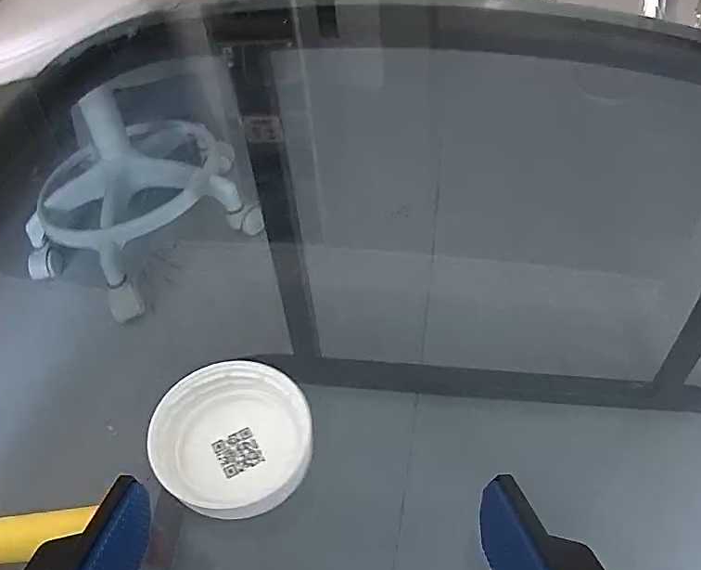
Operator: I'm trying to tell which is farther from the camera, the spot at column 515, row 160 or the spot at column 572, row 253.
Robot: The spot at column 515, row 160
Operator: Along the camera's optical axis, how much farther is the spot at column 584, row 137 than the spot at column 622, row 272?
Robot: 6.5 cm
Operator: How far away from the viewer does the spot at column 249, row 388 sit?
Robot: 13.9 cm
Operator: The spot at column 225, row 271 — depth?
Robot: 19.7 cm
